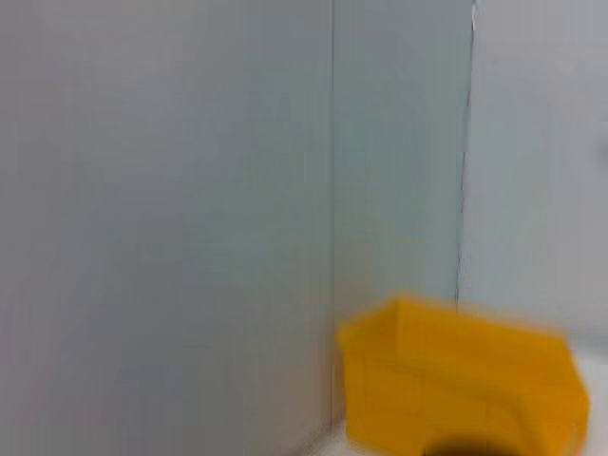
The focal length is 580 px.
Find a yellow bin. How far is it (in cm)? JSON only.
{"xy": [465, 389], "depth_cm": 52.4}
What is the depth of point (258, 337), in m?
0.521
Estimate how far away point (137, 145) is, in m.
0.382
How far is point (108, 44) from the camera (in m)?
0.355
